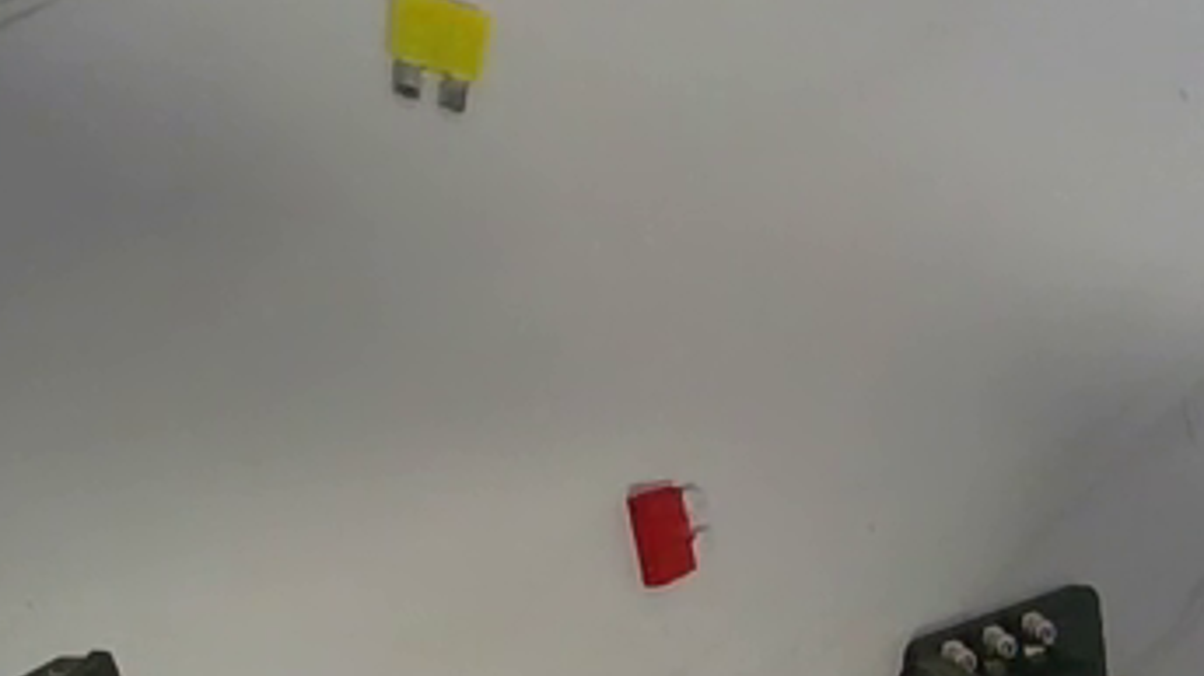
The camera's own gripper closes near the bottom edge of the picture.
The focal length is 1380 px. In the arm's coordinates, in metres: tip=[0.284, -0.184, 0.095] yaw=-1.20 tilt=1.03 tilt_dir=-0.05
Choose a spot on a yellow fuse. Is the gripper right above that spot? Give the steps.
Yellow fuse: at (439, 36)
Going straight down, the gripper lands at: (163, 626)
Error right in the picture ≈ 0.051 m
Error up in the picture ≈ 0.107 m
Picture right, in the arm's axes = (cos(yaw), sin(yaw)) = (cos(-1.20), sin(-1.20)) = (0.362, -0.932)
Picture up, in the arm's axes = (-sin(yaw), cos(yaw)) = (0.932, 0.362)
Move = error right × picture right + error up × picture up = 0.051 × (0.362, -0.932) + 0.107 × (0.932, 0.362) = (0.118, -0.009) m
Target = tip + move = (0.284, -0.184) + (0.118, -0.009) = (0.402, -0.193) m
Length of the move = √(0.118² + (-0.009)²) = 0.118 m
Lined up (within 0.02 m)? 0.118 ≥ 0.02, so no
